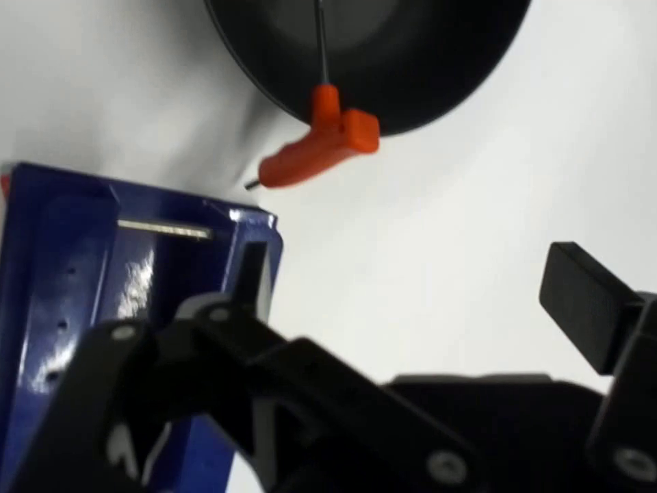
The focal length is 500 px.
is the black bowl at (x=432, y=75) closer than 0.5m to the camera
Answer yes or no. yes
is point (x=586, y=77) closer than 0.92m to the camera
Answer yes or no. yes
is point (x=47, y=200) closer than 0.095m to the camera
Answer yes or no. no
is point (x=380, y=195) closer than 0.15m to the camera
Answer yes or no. no
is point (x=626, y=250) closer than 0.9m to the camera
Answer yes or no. yes
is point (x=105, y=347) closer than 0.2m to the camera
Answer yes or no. yes
